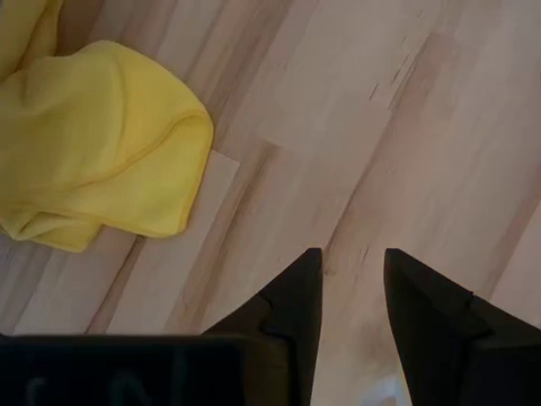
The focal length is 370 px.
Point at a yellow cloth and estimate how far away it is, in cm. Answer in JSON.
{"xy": [89, 128], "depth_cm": 27.2}
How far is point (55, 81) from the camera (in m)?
0.255
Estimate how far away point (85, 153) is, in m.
0.276
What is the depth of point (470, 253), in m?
0.295
